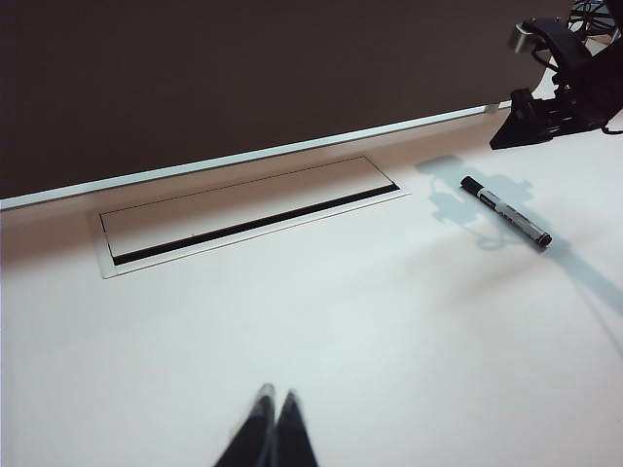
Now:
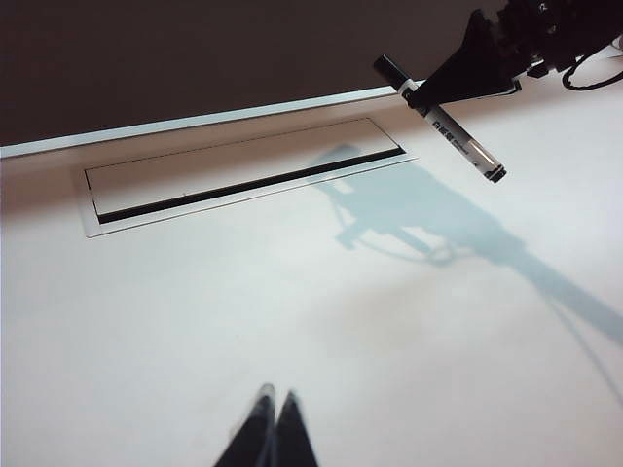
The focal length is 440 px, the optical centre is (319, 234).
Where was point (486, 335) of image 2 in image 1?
[479, 362]
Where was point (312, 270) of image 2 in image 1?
[314, 304]
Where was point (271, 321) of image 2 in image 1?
[276, 354]
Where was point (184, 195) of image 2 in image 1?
[192, 235]
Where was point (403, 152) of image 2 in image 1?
[397, 188]
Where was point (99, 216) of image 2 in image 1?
[115, 258]
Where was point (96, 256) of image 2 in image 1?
[112, 296]
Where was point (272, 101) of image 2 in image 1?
[272, 144]
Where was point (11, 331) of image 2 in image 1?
[34, 369]
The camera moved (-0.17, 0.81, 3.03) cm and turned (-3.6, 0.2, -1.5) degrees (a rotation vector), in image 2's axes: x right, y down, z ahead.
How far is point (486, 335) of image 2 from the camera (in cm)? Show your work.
In image 1: (479, 362)
Lens distortion: small
Without the rotation = (479, 362) rotated by (3.6, -0.2, 1.5) degrees = (472, 336)
Parallax in x = 472 − 486 = -14 px
Pixels from centre = 472 − 319 = 153 px
Depth = (focal length × move right − pixels from centre × move ahead) ÷ parallax = (440 × (-0.17) − 153 × 3.03) ÷ (-14) = (-74.8 − 463.59) ÷ (-14) = -538.39 ÷ (-14) = 38.5 cm
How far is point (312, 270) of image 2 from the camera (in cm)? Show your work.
In image 1: (314, 304)
Lens distortion: small
Without the rotation = (314, 304) rotated by (3.6, -0.2, 1.5) degrees = (311, 276)
Parallax in y = 276 − 270 = 6 px, too small to triangulate
Depth by eye ≈ 41.6 cm
